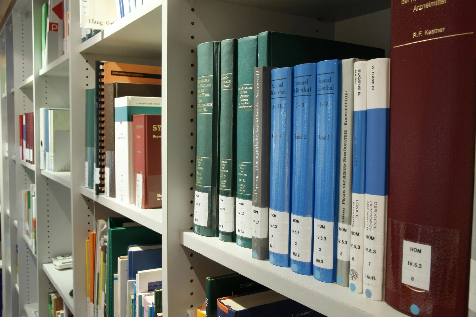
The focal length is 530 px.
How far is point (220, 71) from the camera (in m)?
0.677
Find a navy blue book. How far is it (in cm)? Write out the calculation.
Location: (328, 169)
Edge pixels: (324, 280), (332, 59)
Apparent size = √((332 − 324)² + (280 − 59)²) = 221 px
Physical size ≈ 22.1 cm
Distance = focal length × physical size ÷ apparent size = 530 × 22.1 ÷ 221 = 53.0 cm
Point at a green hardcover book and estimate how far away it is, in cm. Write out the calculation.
Location: (245, 138)
Edge pixels: (243, 246), (248, 37)
Apparent size = √((248 − 243)² + (246 − 37)²) = 209 px
Physical size ≈ 25.1 cm
Distance = focal length × physical size ÷ apparent size = 530 × 25.1 ÷ 209 = 63.7 cm
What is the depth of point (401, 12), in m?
0.469
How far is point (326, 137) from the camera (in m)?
0.529
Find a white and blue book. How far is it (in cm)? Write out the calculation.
Location: (376, 176)
Edge pixels: (374, 300), (378, 58)
Apparent size = √((378 − 374)² + (300 − 58)²) = 242 px
Physical size ≈ 22.4 cm
Distance = focal length × physical size ÷ apparent size = 530 × 22.4 ÷ 242 = 49.1 cm
